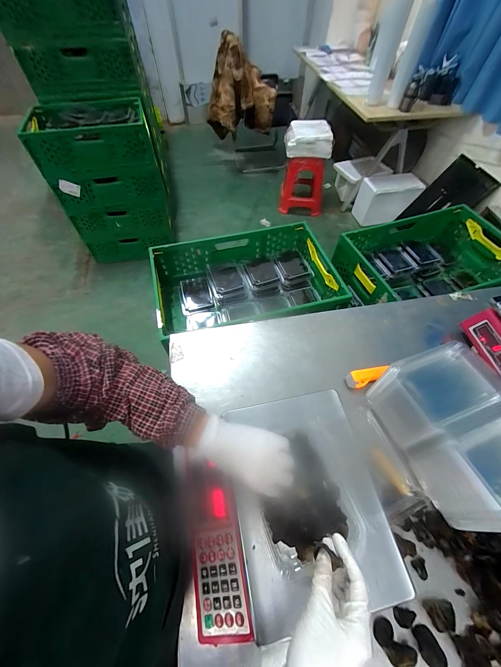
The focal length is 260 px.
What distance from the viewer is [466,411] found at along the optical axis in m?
0.44

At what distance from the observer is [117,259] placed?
5.808 feet

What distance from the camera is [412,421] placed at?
1.545 ft

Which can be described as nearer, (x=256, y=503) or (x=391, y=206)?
(x=256, y=503)

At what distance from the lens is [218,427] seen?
1.230ft

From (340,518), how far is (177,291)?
2.946 feet

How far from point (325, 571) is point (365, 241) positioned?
1.06 m

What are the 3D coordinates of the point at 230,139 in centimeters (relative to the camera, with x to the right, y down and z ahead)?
(-14.8, -142.8, 189.9)

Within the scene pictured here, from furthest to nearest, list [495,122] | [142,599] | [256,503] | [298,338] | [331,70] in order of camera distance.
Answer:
[331,70], [495,122], [298,338], [256,503], [142,599]

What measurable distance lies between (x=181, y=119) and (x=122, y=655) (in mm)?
2577

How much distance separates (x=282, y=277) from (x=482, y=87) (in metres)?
1.98

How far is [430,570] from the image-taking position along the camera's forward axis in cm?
44.2

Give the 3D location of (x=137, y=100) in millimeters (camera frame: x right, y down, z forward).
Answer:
(-537, -1112, 1231)

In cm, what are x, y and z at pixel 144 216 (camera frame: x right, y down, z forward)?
(-63.0, -69.5, 153.8)

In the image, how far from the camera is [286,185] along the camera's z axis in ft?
5.99

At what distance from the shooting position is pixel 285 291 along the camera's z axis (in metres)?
1.02

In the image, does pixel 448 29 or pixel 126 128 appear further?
pixel 448 29

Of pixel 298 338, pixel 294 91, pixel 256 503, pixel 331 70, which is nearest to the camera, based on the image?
pixel 256 503

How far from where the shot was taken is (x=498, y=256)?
1029 millimetres

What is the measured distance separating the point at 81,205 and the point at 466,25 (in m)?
2.69

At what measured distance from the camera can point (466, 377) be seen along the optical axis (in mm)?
491

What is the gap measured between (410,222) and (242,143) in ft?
4.89

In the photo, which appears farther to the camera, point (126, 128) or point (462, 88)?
point (462, 88)
